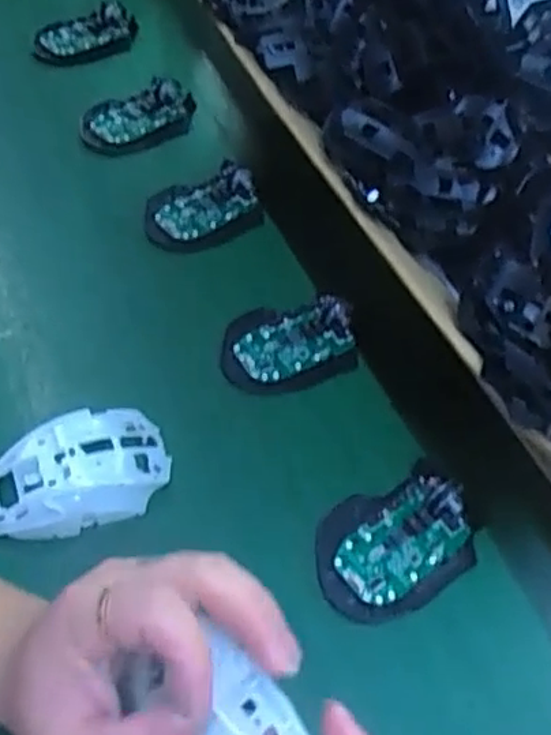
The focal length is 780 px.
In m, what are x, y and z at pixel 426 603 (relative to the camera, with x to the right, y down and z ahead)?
(0.091, 0.141, 0.490)

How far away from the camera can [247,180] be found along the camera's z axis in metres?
0.656

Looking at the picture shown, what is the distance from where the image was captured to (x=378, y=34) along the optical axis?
1.857ft

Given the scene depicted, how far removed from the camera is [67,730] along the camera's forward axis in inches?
12.72

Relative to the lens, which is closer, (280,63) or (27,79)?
(280,63)

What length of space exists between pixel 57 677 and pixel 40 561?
5.98 inches

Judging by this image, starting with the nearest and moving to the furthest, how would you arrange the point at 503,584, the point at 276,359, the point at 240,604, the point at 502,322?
the point at 240,604, the point at 502,322, the point at 503,584, the point at 276,359

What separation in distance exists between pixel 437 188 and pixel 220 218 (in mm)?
204

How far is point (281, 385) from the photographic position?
22.00 inches

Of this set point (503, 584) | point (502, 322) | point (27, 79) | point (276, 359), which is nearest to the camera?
point (502, 322)

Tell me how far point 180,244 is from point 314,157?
5.81 inches

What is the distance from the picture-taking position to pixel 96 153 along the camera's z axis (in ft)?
2.239

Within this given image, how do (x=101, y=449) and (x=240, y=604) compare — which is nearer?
(x=240, y=604)

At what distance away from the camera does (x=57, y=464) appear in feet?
1.536

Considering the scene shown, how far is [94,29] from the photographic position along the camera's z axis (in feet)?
2.547

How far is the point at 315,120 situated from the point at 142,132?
0.202 metres

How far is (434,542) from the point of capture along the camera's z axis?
1.646 ft

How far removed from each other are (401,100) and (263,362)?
214 millimetres

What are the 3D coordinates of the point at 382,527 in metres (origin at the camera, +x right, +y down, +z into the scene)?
(0.067, 0.099, 0.501)

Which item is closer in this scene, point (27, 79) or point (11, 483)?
point (11, 483)

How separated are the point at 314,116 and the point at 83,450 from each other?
293 mm

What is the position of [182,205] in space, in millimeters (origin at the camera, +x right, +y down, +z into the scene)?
(-79, -137, 641)

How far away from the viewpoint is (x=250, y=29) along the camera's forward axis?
1.907 feet
